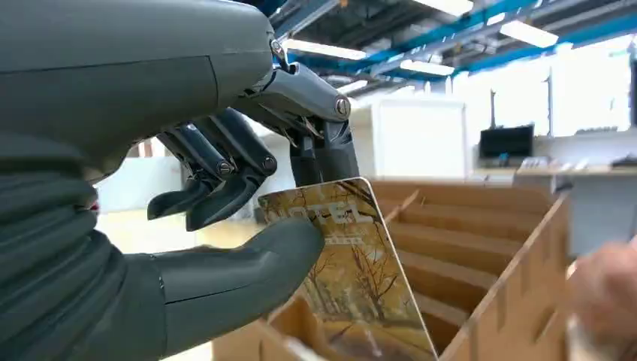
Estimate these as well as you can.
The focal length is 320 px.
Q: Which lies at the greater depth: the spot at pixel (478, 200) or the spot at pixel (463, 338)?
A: the spot at pixel (478, 200)
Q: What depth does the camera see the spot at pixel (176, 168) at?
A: 63.4 in
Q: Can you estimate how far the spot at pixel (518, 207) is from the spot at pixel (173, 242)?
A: 30.3 in
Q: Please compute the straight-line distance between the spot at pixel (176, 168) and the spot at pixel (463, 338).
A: 66.3 in
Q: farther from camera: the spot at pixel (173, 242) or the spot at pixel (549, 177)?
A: the spot at pixel (549, 177)
